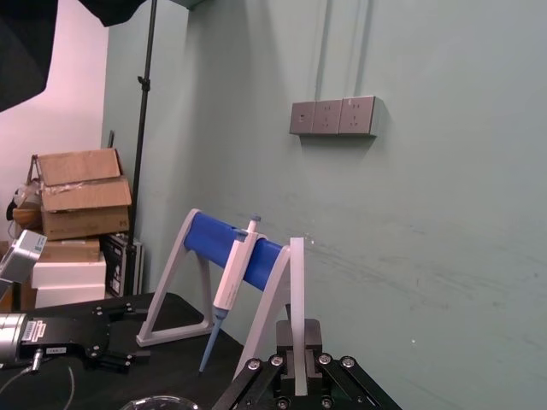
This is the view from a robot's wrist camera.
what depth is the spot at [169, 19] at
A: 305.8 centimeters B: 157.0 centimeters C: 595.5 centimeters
B
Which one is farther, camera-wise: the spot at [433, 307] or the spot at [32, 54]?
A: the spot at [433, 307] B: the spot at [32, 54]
B
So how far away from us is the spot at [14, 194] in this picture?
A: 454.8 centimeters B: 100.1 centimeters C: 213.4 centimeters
C
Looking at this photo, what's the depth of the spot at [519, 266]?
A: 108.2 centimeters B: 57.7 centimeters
B
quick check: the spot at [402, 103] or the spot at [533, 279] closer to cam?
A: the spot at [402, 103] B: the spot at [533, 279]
B
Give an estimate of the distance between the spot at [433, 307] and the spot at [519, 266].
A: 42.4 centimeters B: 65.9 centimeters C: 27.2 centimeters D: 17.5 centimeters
D
